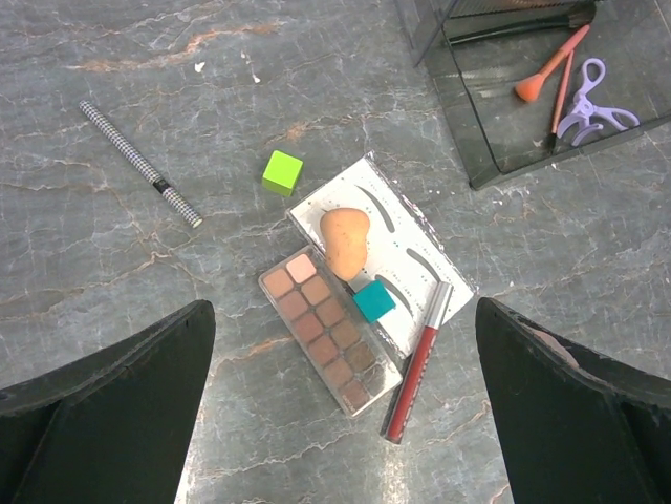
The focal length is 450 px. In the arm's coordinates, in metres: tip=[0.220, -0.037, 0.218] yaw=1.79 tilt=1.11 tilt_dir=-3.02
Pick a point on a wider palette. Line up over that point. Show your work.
Wider palette: pixel (337, 338)
Going straight down, the gripper lands at: (294, 335)
Gap right in the image ≈ 0.033 m
Gap up in the image ≈ -0.002 m
Image right, in the arm's axes = (cos(yaw), sin(yaw)) = (cos(1.79), sin(1.79)) = (-0.217, 0.976)
Image up, in the arm's axes = (-sin(yaw), cos(yaw)) = (-0.976, -0.217)
Move = gap right · image right + gap up · image up = 0.033 · (-0.217, 0.976) + (-0.002) · (-0.976, -0.217) = (-0.005, 0.033) m
New position = tip + move = (0.220, -0.037) + (-0.005, 0.033) = (0.215, -0.004) m
Distance to move = √((-0.005)² + 0.033²) = 0.033 m
Lined up before the move (within 0.02 m)? 0.033 ≥ 0.02, so no
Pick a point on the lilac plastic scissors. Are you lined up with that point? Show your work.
Lilac plastic scissors: pixel (584, 110)
Going straight down, the gripper lands at: (294, 335)
Gap right in the image ≈ 0.266 m
Gap up in the image ≈ 0.205 m
Image right, in the arm's axes = (cos(yaw), sin(yaw)) = (cos(1.79), sin(1.79)) = (-0.217, 0.976)
Image up, in the arm's axes = (-sin(yaw), cos(yaw)) = (-0.976, -0.217)
Move = gap right · image right + gap up · image up = 0.266 · (-0.217, 0.976) + 0.205 · (-0.976, -0.217) = (-0.258, 0.215) m
New position = tip + move = (0.220, -0.037) + (-0.258, 0.215) = (-0.038, 0.178) m
Distance to move = √((-0.258)² + 0.215²) = 0.336 m
Lined up (within 0.02 m)? 0.336 ≥ 0.02, so no
